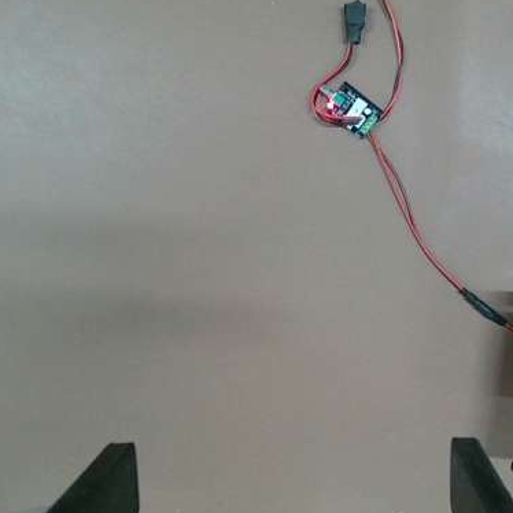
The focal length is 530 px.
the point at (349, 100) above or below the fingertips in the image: above
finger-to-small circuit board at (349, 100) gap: 41.9 centimeters
